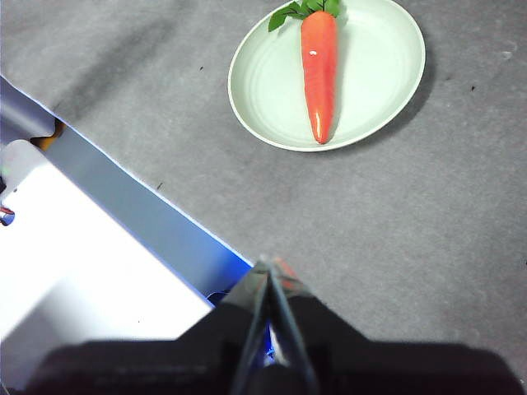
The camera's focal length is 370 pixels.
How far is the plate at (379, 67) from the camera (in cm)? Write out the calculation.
True span: about 19.8 cm
Edges: (228, 94), (425, 59)
Span in pixels = sqrt((425 - 228)^2 + (94 - 59)^2) = 200 px
Distance = focal length * true span / span in pixels = 370 * 19.8 / 200 = 36.6 cm
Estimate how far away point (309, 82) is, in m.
0.370
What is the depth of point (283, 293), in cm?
10.2
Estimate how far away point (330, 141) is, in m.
0.361
